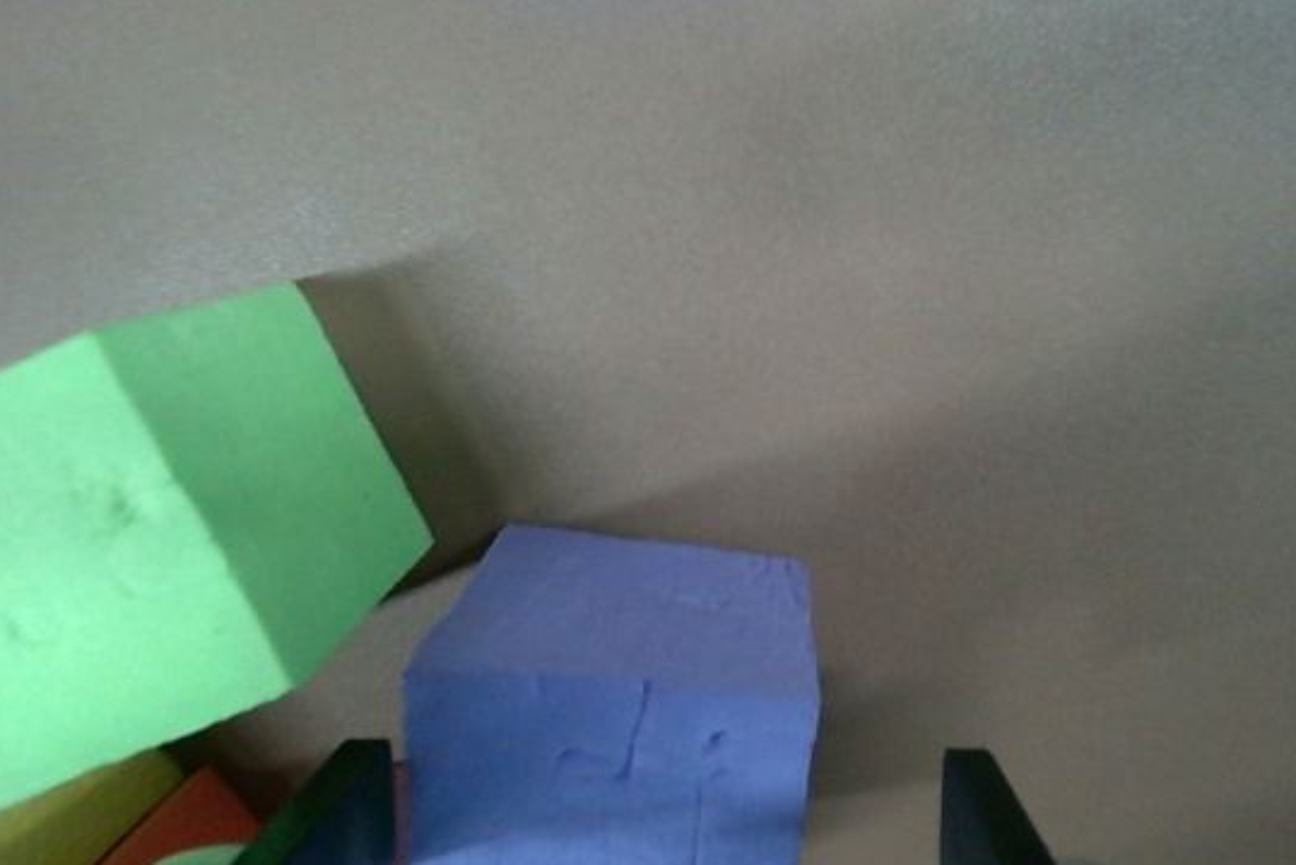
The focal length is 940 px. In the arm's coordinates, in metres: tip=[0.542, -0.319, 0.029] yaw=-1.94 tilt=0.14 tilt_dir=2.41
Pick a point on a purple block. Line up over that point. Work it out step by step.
Purple block: pixel (613, 796)
Spot straight below the gripper: (669, 794)
Gap right in the picture ≈ -0.005 m
Gap up in the picture ≈ 0.015 m
Picture right, in the arm's axes = (cos(yaw), sin(yaw)) = (cos(-1.94), sin(-1.94)) = (-0.361, -0.933)
Picture up, in the arm's axes = (-sin(yaw), cos(yaw)) = (0.933, -0.361)
Move = gap right × picture right + gap up × picture up = -0.005 × (-0.361, -0.933) + 0.015 × (0.933, -0.361) = (0.016, -0.001) m
New position = tip + move = (0.542, -0.319) + (0.016, -0.001) = (0.558, -0.320) m
Length of the move = √(0.016² + (-0.001)²) = 0.016 m
Lined up before the move (within 0.02 m)? 0.016 < 0.02, so yes
